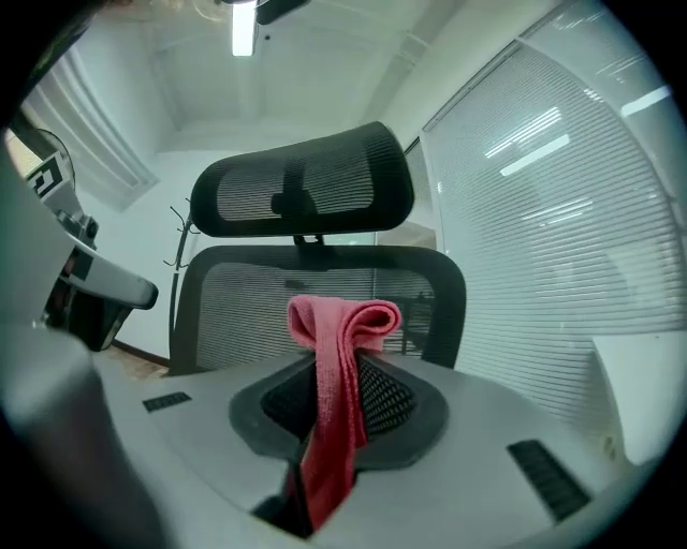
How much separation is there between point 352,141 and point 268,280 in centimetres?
26.9

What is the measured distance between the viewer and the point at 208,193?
0.716 feet

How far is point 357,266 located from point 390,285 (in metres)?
0.061

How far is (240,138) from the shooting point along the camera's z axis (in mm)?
1575

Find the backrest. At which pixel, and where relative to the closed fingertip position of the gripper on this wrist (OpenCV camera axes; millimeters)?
(242,305), offset (-190, 14, 166)

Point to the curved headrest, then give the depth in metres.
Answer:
[301,191], 0.238 metres

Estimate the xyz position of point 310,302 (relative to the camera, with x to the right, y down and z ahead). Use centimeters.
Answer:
(-2.2, 2.1, 10.1)

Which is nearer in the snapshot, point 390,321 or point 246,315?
point 390,321

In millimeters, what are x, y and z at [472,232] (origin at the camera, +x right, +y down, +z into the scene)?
(671, -201, 719)

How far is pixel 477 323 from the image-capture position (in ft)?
2.101

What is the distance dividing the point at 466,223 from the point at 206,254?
1.105m

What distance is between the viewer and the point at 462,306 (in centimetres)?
19.1

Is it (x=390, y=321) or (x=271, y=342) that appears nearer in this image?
(x=390, y=321)

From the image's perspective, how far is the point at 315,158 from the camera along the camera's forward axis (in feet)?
0.746

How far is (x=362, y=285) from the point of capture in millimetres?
255

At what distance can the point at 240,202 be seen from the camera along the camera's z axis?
24.3 cm

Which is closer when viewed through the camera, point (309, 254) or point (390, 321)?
point (390, 321)

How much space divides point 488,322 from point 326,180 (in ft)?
2.831

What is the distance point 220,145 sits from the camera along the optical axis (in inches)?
57.41
